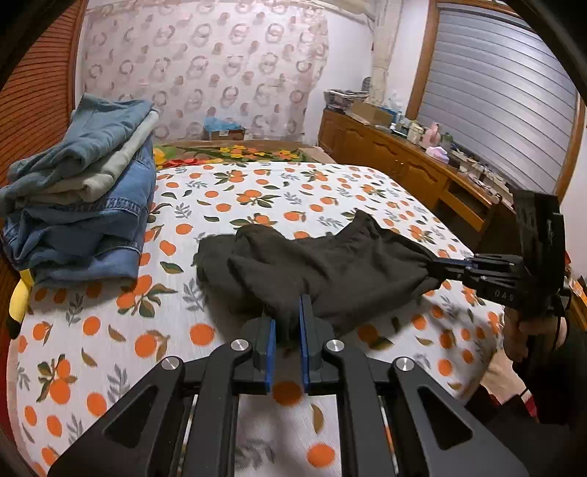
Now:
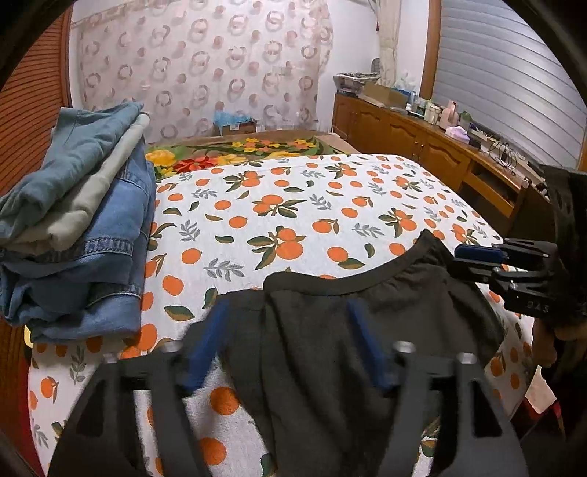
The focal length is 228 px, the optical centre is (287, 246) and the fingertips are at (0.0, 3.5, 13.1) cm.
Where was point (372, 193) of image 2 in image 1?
[339, 195]
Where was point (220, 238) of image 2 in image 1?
[208, 218]
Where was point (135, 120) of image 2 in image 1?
[147, 115]
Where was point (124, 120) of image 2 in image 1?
[141, 114]
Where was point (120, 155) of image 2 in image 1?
[138, 140]
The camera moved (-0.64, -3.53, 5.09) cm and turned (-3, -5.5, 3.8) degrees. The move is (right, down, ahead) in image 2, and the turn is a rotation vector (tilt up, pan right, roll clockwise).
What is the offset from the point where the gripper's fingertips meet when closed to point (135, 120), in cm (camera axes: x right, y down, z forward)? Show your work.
Same point in image 1: (147, 115)
Lens distortion: too large to triangulate
Depth by eye ~ 18.4 cm
Right of the camera ~ -17.2 cm
Down from the camera ~ -14.2 cm
From the fingertips = (right, down, depth) - fingertips = (-17.2, -14.2, 18.4) - (0.0, 3.5, 13.1) = (-17.2, -17.7, 5.3) cm
Between the fingers? no
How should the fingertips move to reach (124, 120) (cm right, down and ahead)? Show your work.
Same point in image 1: (141, 114)
Lens distortion: significant, but it mostly cancels in the depth
With the camera's turn undone = (141, 114) rotated by (3, 5.5, -3.8) degrees = (158, 115)
Shift in x = 158 - 124 = 34 px
Pixels from centre = 158 - 287 = -129 px
Depth = (focal length * move right - pixels from centre * move ahead) / shift = (228 * (-0.64) - (-129) * 5.09) / 34 = (-145.92 - (-656.61)) / 34 = 510.69 / 34 = 15.0 cm
Right of the camera ~ -15.6 cm
Down from the camera ~ -12.0 cm
From the fingertips = (right, down, depth) - fingertips = (-15.6, -12.0, 15.0) - (0.0, 3.5, 13.1) = (-15.6, -15.5, 1.9) cm
Between the fingers? no
